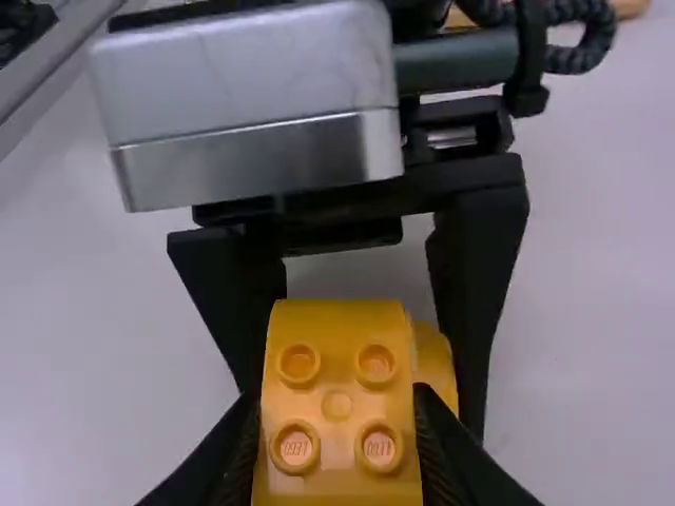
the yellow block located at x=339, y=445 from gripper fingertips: 1.2 cm.
